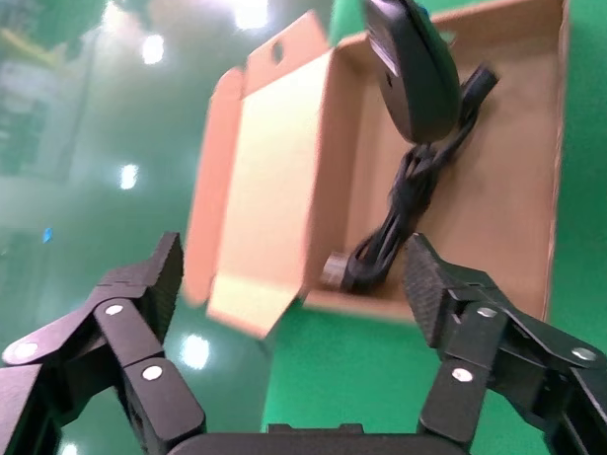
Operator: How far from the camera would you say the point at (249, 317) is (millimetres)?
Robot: 425
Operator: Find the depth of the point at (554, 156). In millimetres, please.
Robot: 330
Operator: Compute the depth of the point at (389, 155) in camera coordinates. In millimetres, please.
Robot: 402
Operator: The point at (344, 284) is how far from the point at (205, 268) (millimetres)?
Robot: 195
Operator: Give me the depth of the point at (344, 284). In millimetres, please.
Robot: 379
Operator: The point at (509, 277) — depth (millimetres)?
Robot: 332
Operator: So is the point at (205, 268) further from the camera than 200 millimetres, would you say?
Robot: Yes.
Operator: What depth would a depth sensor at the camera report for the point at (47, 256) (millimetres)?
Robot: 739
